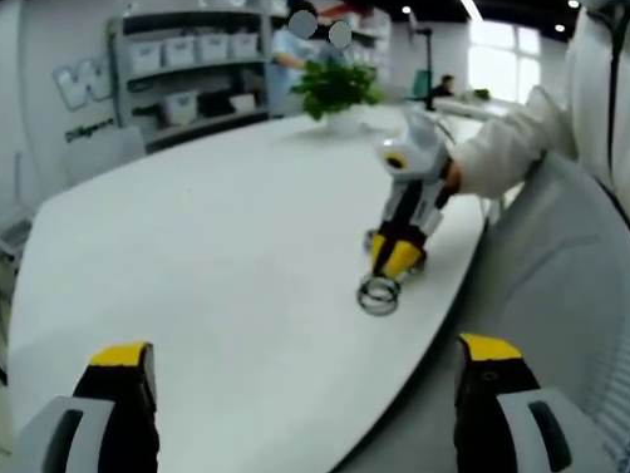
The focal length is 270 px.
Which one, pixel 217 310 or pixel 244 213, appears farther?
pixel 244 213

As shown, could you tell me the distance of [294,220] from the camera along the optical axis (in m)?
0.45

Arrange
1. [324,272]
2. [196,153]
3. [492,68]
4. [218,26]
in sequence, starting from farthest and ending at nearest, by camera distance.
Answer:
[492,68] → [218,26] → [196,153] → [324,272]

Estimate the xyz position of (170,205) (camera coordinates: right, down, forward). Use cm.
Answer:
(-31.9, -6.6, 52.5)

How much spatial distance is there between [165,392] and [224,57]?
8.213 feet

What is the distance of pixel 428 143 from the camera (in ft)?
0.89

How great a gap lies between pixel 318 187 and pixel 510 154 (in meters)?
0.39

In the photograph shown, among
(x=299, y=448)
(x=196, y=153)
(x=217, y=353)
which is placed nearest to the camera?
(x=299, y=448)

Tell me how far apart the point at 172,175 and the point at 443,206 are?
719 mm

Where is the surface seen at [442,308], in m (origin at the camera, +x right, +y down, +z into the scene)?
(0.148, 0.084, 0.278)

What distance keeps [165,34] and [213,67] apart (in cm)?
69.1

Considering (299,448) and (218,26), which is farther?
(218,26)

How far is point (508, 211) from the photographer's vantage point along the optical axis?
33.9 cm

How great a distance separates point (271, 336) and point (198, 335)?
0.08 m

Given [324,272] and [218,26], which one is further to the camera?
[218,26]

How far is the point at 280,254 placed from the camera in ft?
1.23

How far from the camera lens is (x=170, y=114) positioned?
6.369 ft

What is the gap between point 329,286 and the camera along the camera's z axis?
319mm

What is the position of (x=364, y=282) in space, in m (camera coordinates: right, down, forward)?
(0.060, 0.056, 0.317)

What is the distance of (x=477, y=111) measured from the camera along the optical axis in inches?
100.94

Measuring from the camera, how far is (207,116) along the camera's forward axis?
2168mm

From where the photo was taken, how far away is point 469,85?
151.42 inches

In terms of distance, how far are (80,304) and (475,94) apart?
4.63 metres
